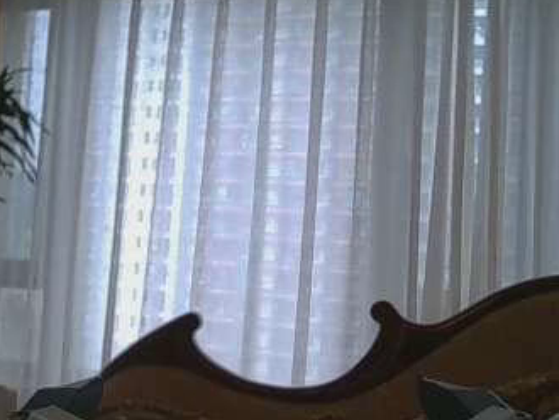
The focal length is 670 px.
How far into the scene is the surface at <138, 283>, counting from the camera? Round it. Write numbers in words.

two hundred fifty-eight centimetres

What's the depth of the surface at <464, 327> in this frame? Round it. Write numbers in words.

one hundred seventy-five centimetres

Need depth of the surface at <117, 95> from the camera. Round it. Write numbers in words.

two hundred seventy-one centimetres

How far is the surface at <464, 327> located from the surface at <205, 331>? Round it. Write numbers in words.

one hundred nine centimetres

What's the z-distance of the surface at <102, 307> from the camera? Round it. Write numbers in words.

two hundred sixty centimetres

